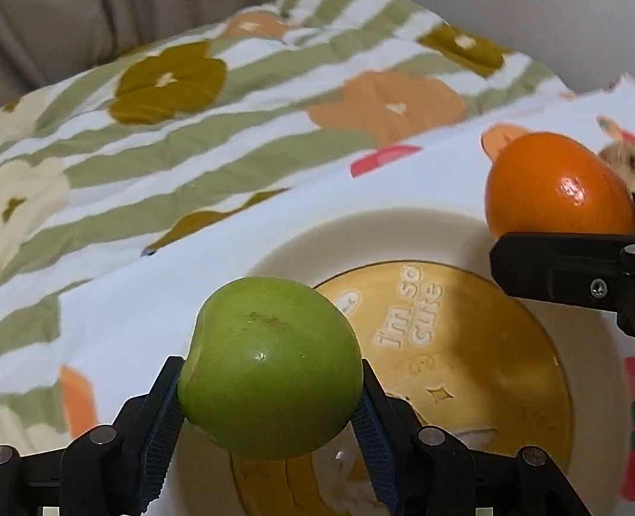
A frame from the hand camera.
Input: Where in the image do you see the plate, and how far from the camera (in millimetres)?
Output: (x=395, y=230), 179 millimeters
